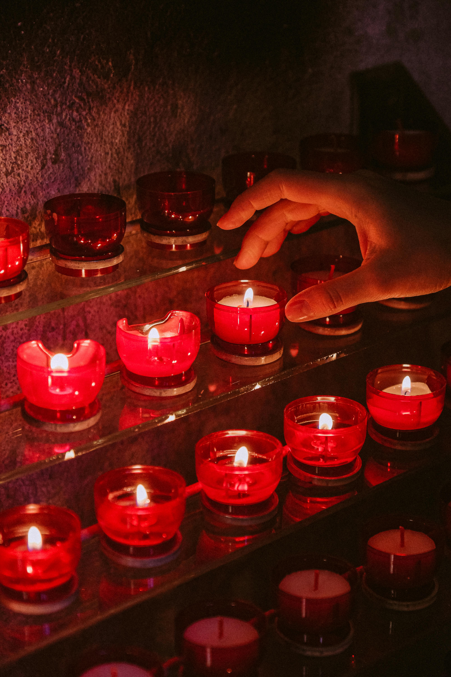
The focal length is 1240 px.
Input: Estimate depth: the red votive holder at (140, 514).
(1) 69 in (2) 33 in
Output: (2)
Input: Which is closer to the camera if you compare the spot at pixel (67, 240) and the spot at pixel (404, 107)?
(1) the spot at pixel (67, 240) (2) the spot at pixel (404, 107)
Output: (1)
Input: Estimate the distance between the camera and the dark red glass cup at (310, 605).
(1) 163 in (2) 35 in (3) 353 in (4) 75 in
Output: (2)
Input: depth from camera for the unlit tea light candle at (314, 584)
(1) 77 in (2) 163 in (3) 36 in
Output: (3)
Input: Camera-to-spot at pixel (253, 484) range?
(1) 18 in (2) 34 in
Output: (2)
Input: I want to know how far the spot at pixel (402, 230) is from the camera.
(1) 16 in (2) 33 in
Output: (2)
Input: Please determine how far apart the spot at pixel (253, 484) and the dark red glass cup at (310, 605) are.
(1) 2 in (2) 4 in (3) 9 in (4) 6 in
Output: (2)
